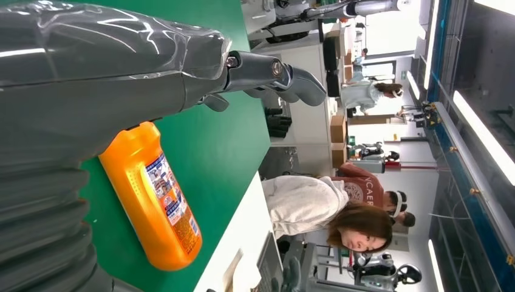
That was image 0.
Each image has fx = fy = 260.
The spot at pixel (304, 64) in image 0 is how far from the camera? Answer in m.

2.30 m

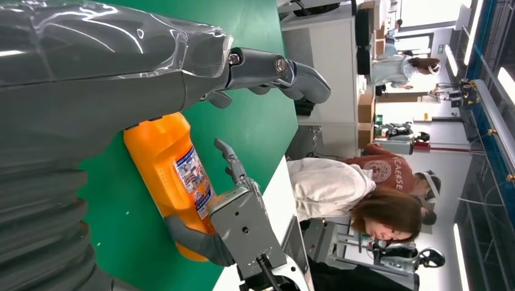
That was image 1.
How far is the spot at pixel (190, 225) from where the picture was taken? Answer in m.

0.32 m

